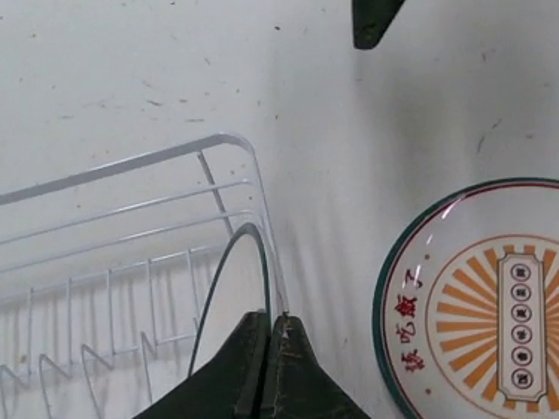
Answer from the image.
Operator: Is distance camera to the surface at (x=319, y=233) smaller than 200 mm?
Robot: no
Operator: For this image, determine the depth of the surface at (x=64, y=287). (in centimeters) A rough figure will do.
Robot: about 44 cm
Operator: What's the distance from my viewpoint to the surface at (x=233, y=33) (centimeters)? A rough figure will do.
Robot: about 54 cm
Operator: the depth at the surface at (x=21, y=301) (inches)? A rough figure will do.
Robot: about 17 in
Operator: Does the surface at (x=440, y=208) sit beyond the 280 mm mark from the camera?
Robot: yes
